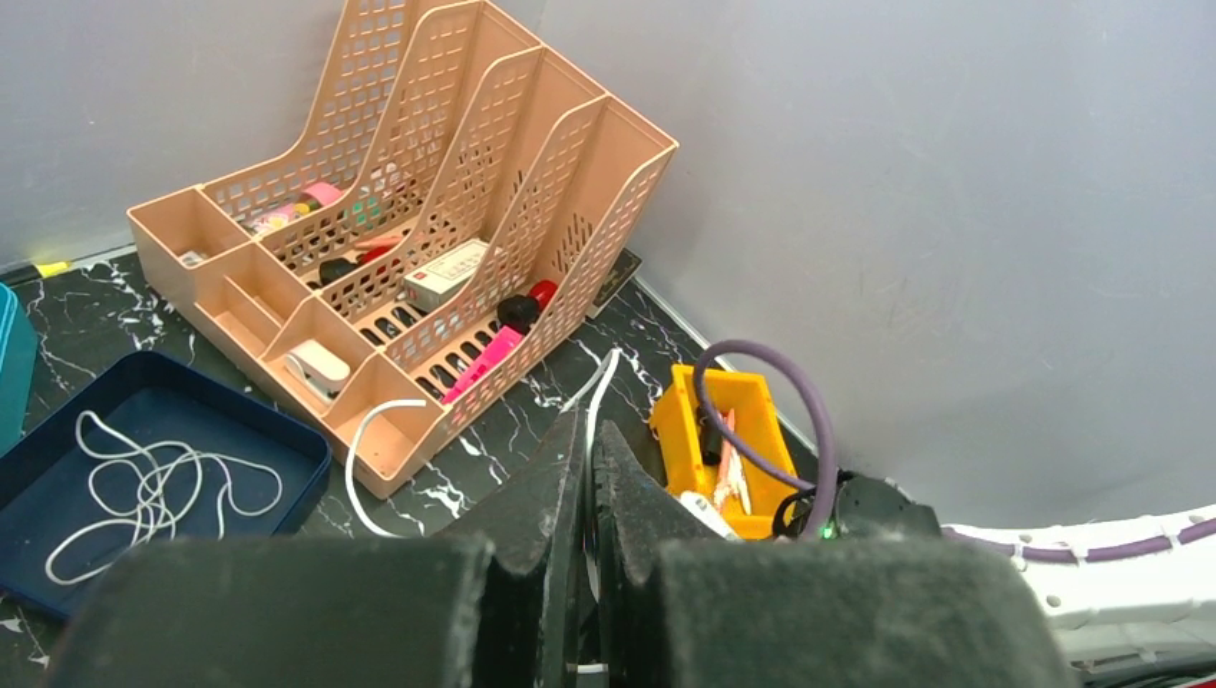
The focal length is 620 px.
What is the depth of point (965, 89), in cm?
55.6
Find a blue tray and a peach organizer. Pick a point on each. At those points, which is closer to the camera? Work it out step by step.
Blue tray: pixel (154, 400), depth ≈ 53.0 cm
Peach organizer: pixel (475, 144), depth ≈ 60.4 cm
Depths: 53.0 < 60.4
Answer: blue tray
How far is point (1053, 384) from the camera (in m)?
0.614
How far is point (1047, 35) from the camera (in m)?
0.504
